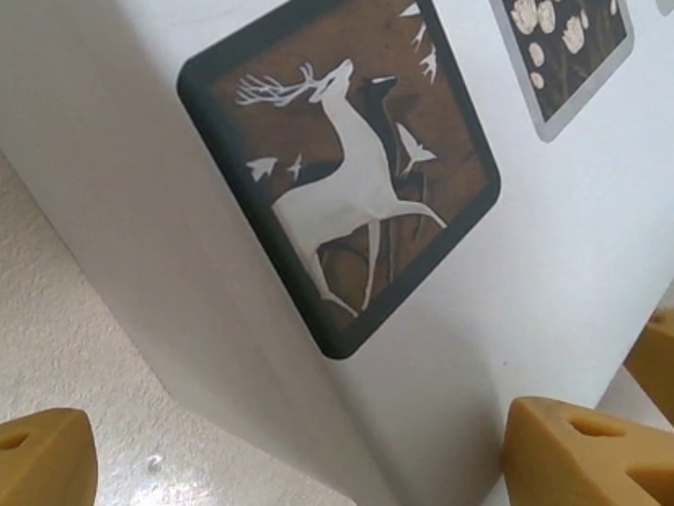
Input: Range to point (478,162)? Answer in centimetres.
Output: 9.1 cm
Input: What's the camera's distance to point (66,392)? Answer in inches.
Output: 5.4 in
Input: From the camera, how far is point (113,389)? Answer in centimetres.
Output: 14.4 cm
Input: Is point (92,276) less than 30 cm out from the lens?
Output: Yes
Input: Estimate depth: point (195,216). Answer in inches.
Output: 3.0 in
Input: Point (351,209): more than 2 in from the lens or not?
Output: Yes
